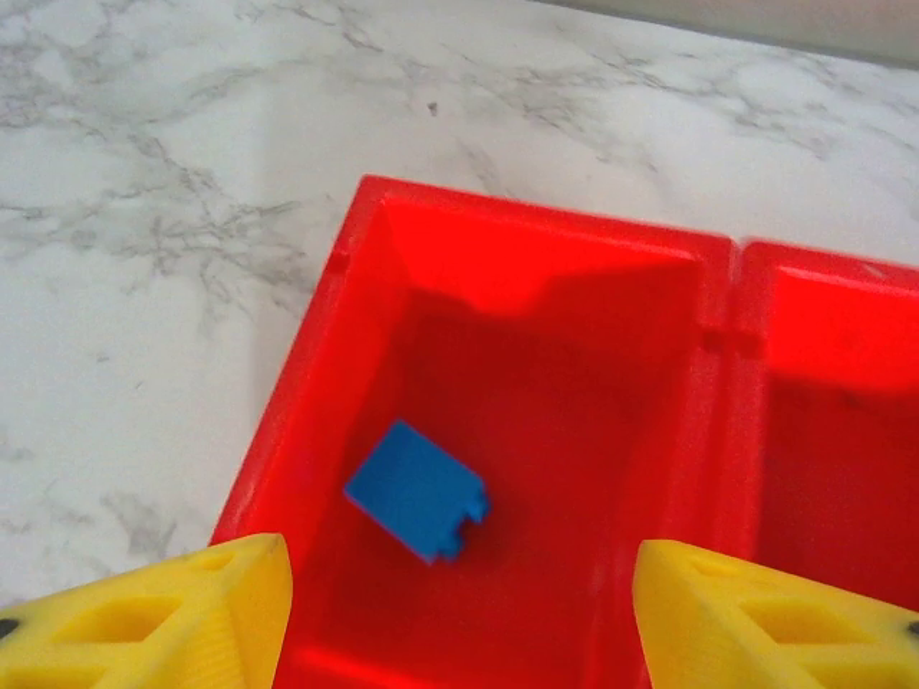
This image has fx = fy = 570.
- the smooth blue plastic lego seen at <417, 491> separation from fingertips: 4 in.
